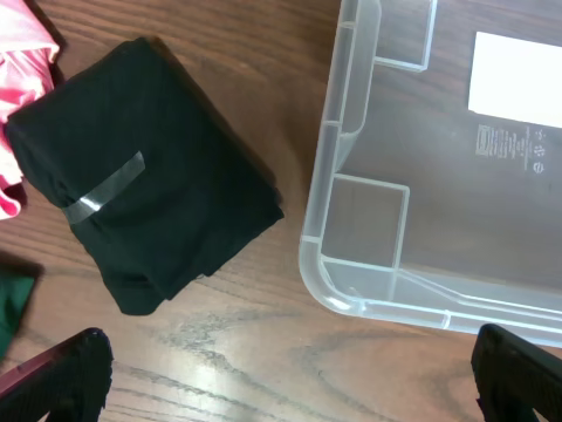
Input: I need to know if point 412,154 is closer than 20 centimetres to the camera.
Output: no
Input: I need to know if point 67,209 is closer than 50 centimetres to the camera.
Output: yes
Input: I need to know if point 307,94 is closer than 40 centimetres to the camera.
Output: yes
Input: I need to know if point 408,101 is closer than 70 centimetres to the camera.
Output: yes
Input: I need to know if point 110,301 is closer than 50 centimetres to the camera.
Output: yes
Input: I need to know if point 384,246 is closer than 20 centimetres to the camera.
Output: no
